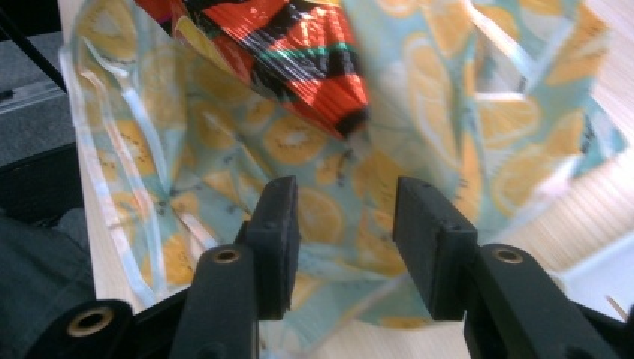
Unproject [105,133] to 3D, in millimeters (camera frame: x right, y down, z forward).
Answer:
(-154, -33, 235)

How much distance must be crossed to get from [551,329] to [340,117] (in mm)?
71

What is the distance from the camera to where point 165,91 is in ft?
0.766

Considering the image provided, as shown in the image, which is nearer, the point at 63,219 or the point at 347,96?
the point at 347,96

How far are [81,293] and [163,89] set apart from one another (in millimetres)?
169

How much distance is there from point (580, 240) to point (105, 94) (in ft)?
1.134

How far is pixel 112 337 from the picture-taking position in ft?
0.175

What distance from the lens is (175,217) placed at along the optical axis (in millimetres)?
213

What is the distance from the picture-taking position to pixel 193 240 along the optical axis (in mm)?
207

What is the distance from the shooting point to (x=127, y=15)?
24.5 cm

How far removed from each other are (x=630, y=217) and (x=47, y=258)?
42.8 cm

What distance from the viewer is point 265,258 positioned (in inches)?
2.88

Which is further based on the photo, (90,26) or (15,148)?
(15,148)

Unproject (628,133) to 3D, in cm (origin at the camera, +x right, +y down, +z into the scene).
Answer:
(23.6, -3.4, 24.5)

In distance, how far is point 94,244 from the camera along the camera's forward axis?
21.3cm

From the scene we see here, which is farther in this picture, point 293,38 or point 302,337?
point 302,337

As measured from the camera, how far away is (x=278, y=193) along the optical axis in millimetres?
90
